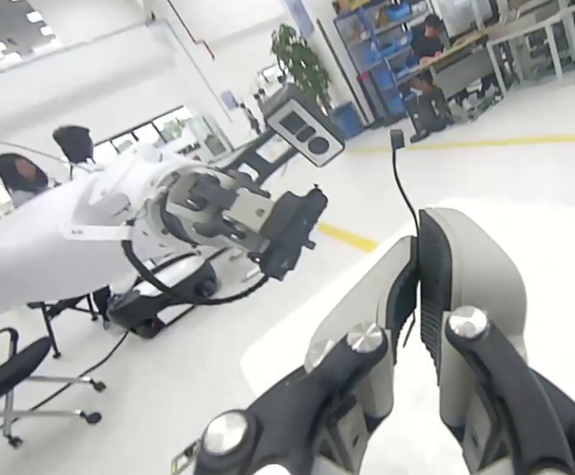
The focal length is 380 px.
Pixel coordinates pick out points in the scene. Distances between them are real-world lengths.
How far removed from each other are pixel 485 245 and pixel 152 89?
7771mm

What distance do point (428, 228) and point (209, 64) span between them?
752.4 centimetres

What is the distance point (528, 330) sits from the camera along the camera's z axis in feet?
1.360

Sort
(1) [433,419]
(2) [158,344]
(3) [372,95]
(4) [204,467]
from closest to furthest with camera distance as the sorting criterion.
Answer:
1. (4) [204,467]
2. (1) [433,419]
3. (2) [158,344]
4. (3) [372,95]

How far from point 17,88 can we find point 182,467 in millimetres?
6820

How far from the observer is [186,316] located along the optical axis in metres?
3.152

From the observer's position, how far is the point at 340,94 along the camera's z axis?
5.093 m

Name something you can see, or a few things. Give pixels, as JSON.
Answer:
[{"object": "thin black zip tie", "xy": [397, 140]}]

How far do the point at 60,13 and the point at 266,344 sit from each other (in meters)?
8.045

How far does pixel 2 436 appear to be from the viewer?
3077 mm

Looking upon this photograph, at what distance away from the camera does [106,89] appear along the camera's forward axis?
711.9 centimetres

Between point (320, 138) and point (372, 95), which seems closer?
point (320, 138)

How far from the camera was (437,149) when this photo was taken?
3.526m

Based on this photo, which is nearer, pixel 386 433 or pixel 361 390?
pixel 361 390

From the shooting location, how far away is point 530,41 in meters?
3.450

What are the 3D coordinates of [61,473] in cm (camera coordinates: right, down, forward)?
(-97.0, 110.4, 226.8)

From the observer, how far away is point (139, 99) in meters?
7.182

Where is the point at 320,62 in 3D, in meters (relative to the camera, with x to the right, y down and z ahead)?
(0.462, -2.277, 5.025)
